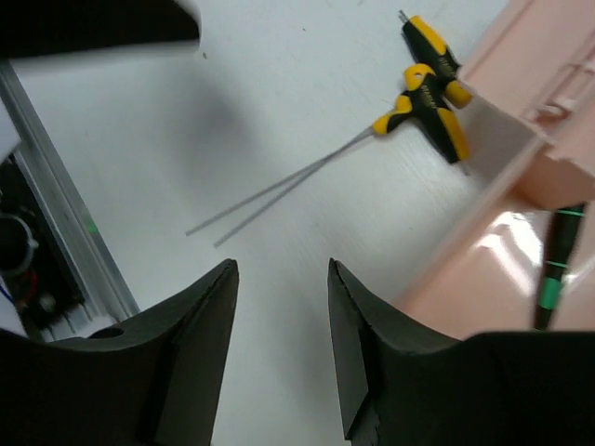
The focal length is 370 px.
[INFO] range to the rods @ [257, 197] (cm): 33
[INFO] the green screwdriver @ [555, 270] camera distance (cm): 24
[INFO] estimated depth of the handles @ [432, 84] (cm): 26
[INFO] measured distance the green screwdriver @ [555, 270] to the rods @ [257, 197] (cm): 23
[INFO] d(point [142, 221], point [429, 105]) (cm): 29
